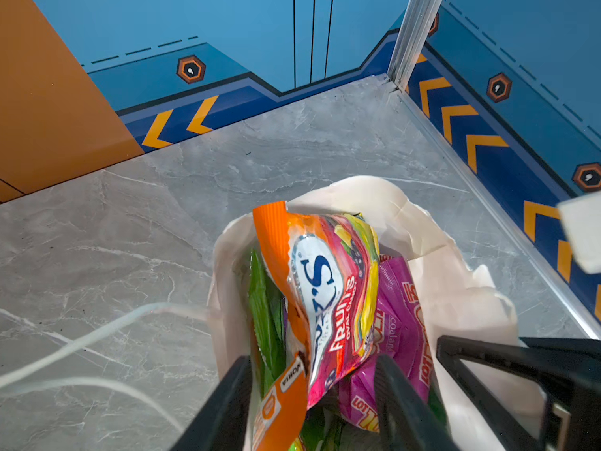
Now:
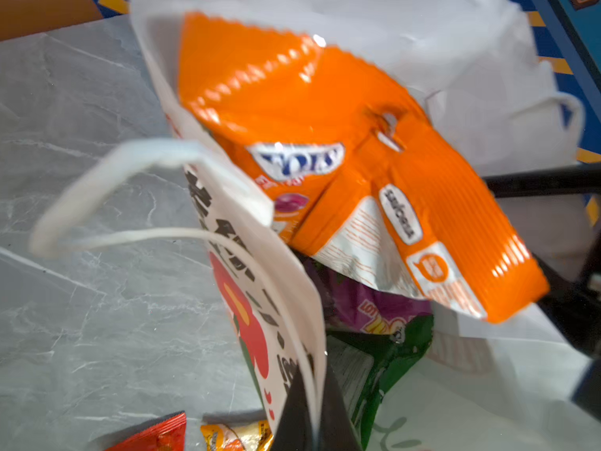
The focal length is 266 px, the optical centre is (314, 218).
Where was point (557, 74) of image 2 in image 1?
[498, 147]
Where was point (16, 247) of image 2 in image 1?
[66, 331]
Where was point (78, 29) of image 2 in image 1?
[126, 163]
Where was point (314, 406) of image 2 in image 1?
moved
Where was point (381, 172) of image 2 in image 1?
moved
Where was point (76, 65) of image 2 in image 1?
[123, 188]
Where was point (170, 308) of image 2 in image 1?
[182, 376]
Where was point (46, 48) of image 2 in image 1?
[104, 179]
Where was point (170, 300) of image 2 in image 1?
[182, 369]
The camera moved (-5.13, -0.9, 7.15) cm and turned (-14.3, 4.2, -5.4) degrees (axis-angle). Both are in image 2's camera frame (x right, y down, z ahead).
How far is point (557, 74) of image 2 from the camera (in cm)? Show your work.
Match in image 1: (498, 147)
Lens distortion: small, but non-square pixels can throw off triangulation
Estimated depth ≈ 42.0 cm
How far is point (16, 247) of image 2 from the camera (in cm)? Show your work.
Match in image 1: (66, 331)
Lens distortion: small, but non-square pixels can throw off triangulation
Estimated depth ≈ 29.1 cm
